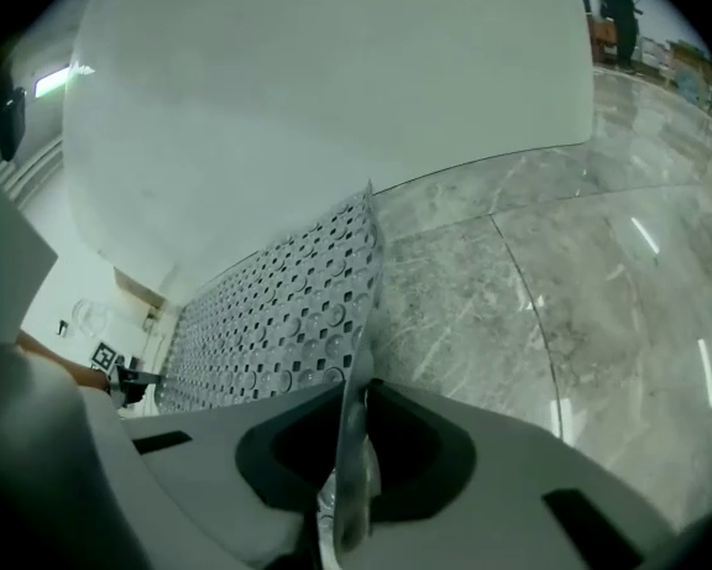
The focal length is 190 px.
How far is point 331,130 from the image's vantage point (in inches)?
7.23

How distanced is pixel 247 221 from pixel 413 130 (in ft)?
0.986

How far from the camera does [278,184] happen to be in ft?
0.811

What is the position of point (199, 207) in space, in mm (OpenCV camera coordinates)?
(-290, -145, 275)

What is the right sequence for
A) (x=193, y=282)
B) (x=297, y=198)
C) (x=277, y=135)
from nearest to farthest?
(x=277, y=135)
(x=297, y=198)
(x=193, y=282)

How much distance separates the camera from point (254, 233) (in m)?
0.329

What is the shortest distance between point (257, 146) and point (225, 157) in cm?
5.7

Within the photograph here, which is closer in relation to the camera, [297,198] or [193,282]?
[297,198]

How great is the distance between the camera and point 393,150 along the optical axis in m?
0.198

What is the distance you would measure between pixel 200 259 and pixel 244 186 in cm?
29.5

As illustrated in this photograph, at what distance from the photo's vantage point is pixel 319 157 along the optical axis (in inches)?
8.39

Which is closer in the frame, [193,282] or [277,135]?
[277,135]

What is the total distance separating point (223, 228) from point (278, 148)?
0.689 feet

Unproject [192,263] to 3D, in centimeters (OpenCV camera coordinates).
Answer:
(-46.1, -6.1, 43.0)

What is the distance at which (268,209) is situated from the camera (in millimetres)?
285

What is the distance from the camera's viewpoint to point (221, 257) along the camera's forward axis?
0.400 meters

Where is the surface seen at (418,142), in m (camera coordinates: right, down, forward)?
(0.073, -0.171, 0.185)

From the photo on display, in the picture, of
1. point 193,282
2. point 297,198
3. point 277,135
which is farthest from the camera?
point 193,282

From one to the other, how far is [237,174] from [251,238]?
134 millimetres

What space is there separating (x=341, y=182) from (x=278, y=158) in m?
0.092

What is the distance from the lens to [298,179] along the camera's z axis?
24.0 cm

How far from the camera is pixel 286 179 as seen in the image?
24.1 centimetres
